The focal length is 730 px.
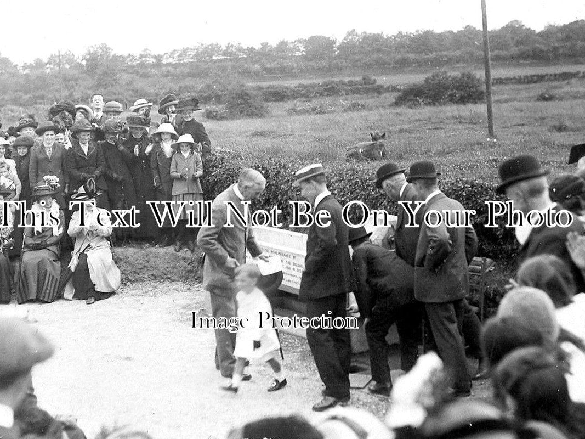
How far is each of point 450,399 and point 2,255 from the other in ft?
24.9

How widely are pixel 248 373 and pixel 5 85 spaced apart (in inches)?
337

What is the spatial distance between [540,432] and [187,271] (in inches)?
289

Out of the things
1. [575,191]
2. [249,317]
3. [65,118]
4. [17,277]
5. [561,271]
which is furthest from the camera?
[65,118]

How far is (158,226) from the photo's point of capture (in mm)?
9631

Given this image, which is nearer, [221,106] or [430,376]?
[430,376]

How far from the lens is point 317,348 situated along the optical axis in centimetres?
515

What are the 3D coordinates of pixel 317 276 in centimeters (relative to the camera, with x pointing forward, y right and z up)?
(518, 17, -40)

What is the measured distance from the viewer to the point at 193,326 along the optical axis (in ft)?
23.3

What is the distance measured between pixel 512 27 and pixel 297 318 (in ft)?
15.2

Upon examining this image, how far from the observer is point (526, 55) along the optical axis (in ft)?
29.7

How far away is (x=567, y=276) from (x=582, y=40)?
630 cm

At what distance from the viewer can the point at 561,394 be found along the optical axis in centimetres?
227

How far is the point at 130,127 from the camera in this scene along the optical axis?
943 cm

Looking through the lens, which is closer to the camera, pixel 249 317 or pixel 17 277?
pixel 249 317

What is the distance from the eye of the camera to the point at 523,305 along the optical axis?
8.34 feet

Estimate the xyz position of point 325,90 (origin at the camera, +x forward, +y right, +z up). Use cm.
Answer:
(1071, 48, 188)

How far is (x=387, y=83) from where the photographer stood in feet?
33.3

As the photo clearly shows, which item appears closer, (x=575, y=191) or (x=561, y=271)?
(x=561, y=271)

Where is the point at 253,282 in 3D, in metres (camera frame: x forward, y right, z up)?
(5.61, -0.30, -0.48)

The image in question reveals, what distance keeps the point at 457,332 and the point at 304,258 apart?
2.01 metres

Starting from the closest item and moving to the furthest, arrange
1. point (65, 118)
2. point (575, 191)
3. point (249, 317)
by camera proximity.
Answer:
point (575, 191) < point (249, 317) < point (65, 118)

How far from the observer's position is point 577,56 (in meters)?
8.70
